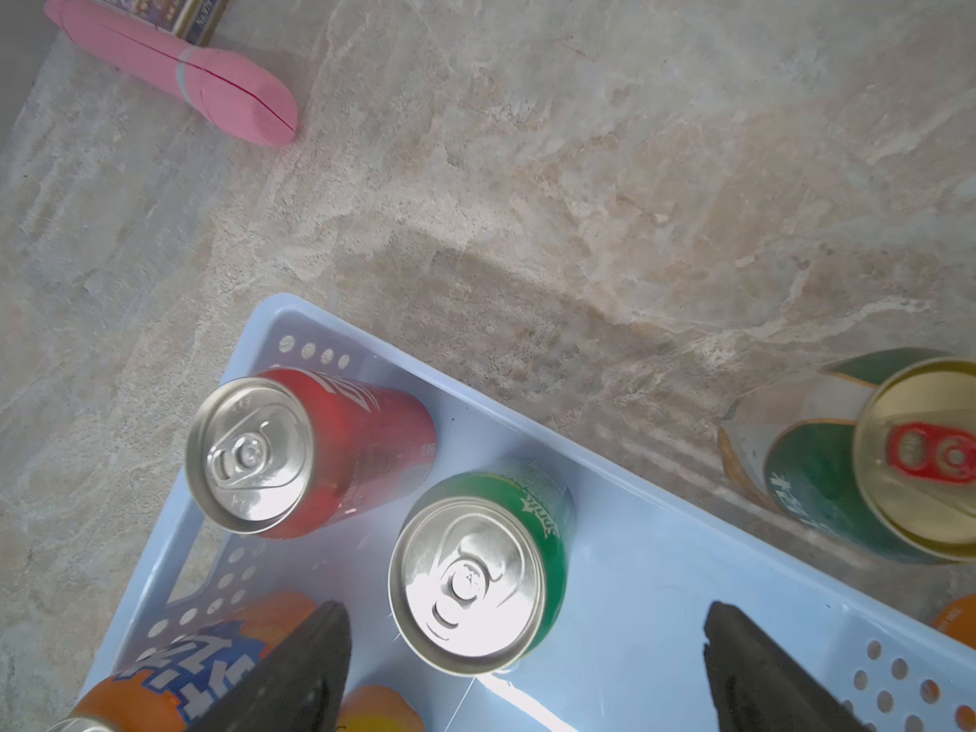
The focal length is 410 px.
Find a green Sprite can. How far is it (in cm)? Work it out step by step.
Location: (480, 554)
Edges: (393, 554), (566, 577)
Size in pixels = sqrt((566 - 393)^2 + (577 - 554)^2) = 175 px
Real size: about 6.2 cm
Depth = focal length * real size / size in pixels = 410 * 6.2 / 175 = 14.5 cm
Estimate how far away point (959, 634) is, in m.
0.191
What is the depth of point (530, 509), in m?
0.146
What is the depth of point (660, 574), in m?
0.234
